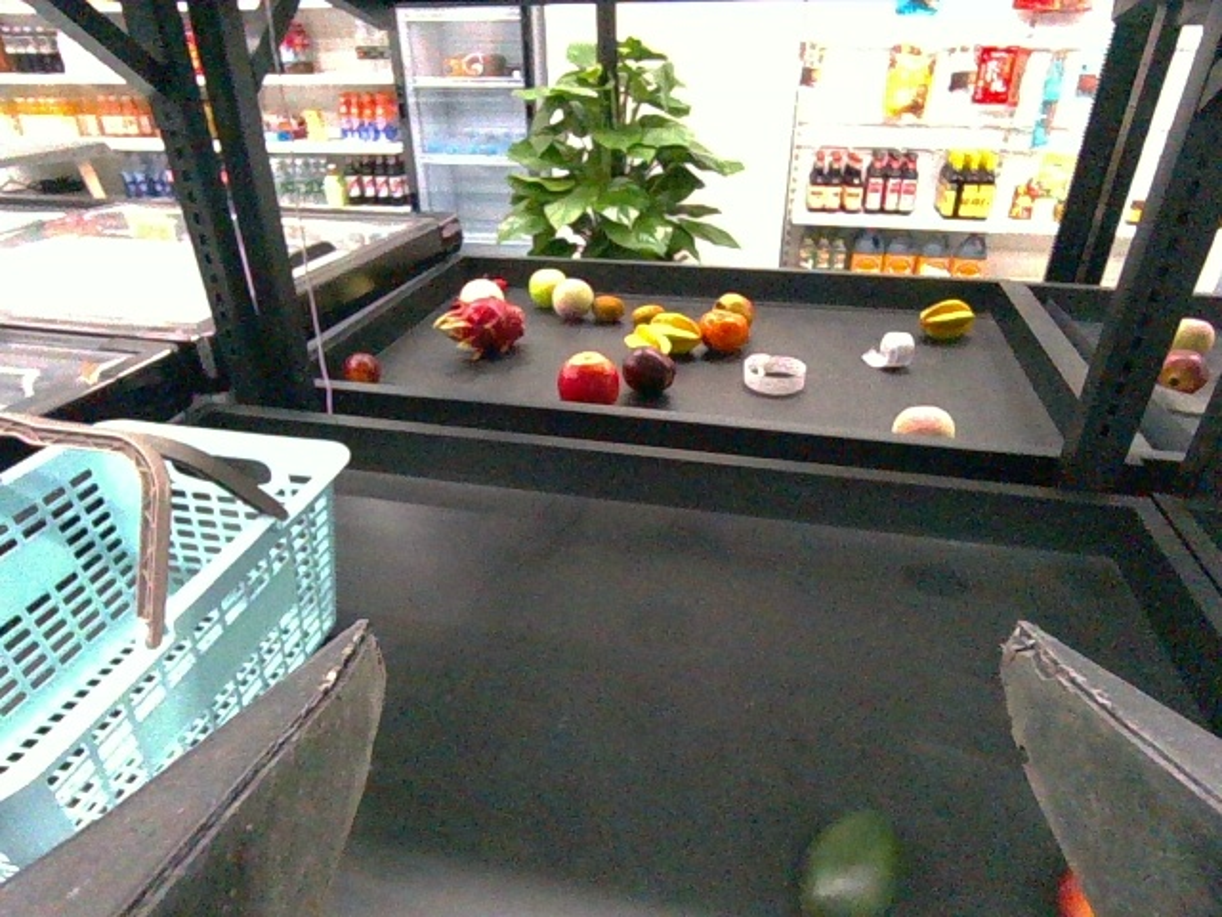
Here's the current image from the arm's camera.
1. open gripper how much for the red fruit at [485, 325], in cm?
11.2 centimeters.
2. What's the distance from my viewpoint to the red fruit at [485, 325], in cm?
130.8 centimeters.
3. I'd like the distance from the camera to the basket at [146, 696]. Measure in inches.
17.6 inches.
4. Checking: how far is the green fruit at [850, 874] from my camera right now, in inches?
18.8 inches.
